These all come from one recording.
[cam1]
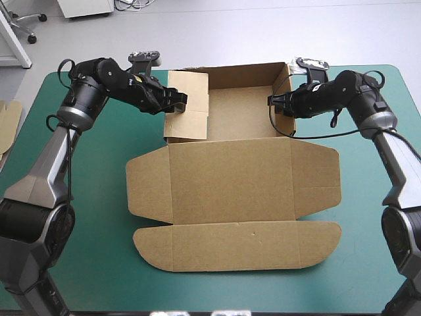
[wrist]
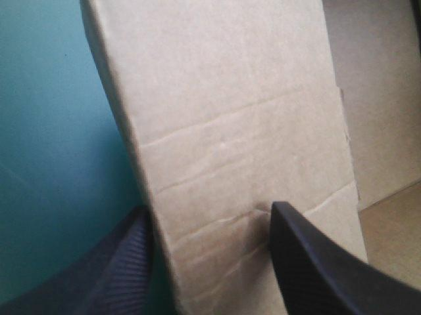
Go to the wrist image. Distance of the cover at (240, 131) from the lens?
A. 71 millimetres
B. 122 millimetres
B.

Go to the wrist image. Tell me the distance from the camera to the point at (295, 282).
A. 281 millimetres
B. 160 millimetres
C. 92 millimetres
C.

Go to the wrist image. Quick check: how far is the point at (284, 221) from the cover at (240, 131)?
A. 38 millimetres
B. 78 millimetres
A.

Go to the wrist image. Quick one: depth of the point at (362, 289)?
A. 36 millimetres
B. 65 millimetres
B.

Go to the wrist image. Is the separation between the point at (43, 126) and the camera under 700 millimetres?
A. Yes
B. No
A.

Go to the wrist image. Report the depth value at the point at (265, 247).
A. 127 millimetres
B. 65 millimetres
A.

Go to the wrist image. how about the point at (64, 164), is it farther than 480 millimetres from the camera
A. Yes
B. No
B.

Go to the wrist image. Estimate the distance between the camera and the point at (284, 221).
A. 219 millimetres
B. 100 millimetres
B.

